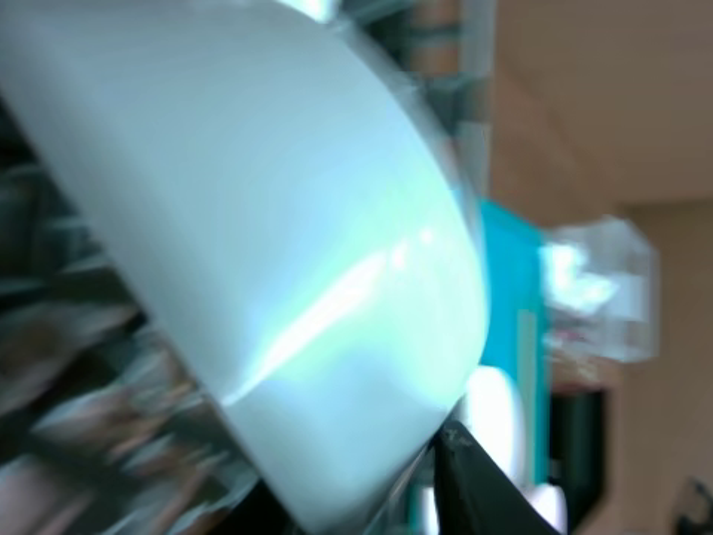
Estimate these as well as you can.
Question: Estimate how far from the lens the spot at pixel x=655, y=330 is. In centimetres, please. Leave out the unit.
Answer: 110.7

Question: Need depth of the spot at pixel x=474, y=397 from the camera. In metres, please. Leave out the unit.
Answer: 0.448

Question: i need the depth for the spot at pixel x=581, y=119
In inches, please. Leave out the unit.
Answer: 28.7

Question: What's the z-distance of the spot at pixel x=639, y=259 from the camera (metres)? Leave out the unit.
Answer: 0.821

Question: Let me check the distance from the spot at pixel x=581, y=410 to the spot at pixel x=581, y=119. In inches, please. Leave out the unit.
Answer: 17.8

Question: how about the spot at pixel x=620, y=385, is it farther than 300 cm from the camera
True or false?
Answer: False.

